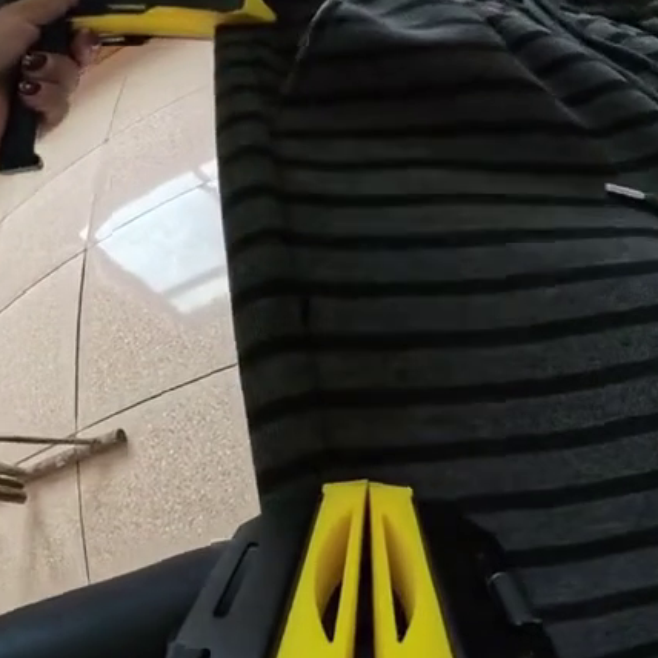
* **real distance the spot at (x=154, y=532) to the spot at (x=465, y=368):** 645mm
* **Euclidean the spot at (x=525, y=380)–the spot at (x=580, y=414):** 24mm
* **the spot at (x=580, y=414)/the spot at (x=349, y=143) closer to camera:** The spot at (x=580, y=414)
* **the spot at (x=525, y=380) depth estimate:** 149mm
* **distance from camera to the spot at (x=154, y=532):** 616mm
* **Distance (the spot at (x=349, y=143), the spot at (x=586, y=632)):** 230mm
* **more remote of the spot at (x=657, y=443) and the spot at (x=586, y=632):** The spot at (x=657, y=443)
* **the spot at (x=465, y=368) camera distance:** 155mm
